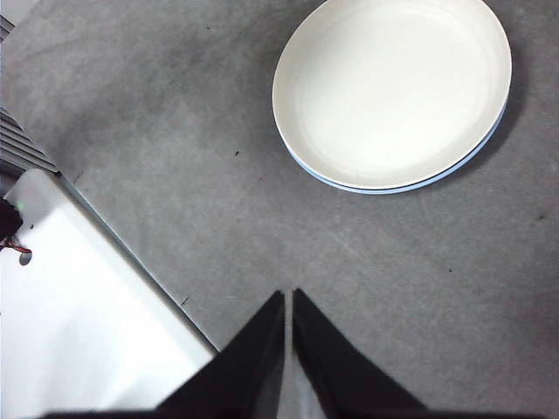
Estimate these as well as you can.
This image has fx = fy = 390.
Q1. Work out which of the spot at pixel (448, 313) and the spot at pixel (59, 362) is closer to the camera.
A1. The spot at pixel (448, 313) is closer.

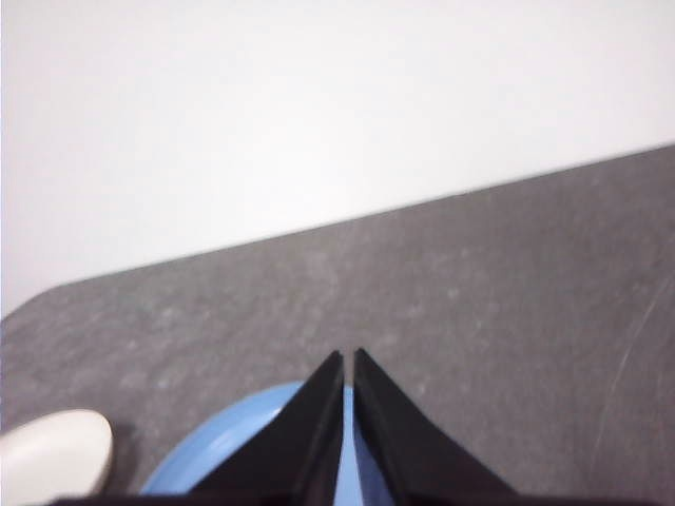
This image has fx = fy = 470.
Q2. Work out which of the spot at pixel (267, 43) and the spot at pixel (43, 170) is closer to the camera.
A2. The spot at pixel (267, 43) is closer.

